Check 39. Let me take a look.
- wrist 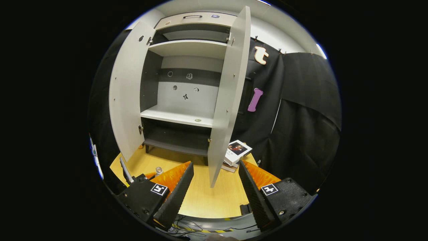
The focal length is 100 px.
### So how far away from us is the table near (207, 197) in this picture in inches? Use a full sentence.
By my estimate, the table near (207, 197) is 15.6 inches from the camera.

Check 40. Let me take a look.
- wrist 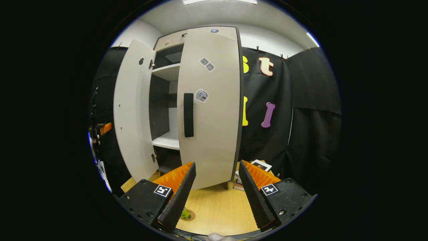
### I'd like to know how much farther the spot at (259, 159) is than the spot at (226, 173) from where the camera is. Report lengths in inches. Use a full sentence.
From the camera, the spot at (259, 159) is more distant than the spot at (226, 173) by 23.9 inches.

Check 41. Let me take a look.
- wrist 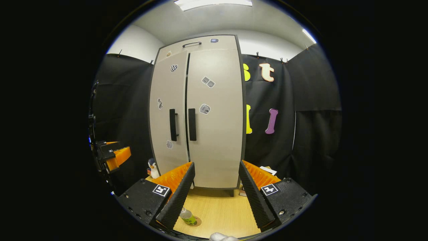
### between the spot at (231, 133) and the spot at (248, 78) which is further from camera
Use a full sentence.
Seen from the camera, of the spot at (231, 133) and the spot at (248, 78) the further one is the spot at (248, 78).

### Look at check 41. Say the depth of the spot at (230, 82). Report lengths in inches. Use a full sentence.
The distance between the lens and the spot at (230, 82) is 15.4 inches.

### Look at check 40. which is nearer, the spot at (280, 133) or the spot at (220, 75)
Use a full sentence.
Measured from the camera, the closer of the spot at (280, 133) and the spot at (220, 75) is the spot at (220, 75).

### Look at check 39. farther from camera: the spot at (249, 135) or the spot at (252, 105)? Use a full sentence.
Between the spot at (249, 135) and the spot at (252, 105), the greater distance from the camera belongs to the spot at (249, 135).

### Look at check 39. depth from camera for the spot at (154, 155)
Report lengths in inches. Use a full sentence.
By my estimate, the spot at (154, 155) is 23.7 inches from the camera.

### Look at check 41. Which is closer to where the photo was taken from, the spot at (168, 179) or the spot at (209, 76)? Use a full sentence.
Weighing the spot at (168, 179) against the spot at (209, 76) for camera distance, the nearer is the spot at (168, 179).

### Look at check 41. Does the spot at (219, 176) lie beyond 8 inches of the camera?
yes

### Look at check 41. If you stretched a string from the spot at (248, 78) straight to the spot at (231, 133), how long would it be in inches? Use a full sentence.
The estimated distance from the spot at (231, 133) to the spot at (248, 78) is 34.3 inches.

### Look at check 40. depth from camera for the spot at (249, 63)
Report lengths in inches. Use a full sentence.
Measured from the camera, the spot at (249, 63) is 33.0 inches away.

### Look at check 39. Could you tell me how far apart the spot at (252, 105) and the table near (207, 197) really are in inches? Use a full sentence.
Going straight from the spot at (252, 105) to the table near (207, 197) covers 41.3 inches.

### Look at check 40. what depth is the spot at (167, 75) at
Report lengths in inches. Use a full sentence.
The spot at (167, 75) sits 19.2 inches from the camera.

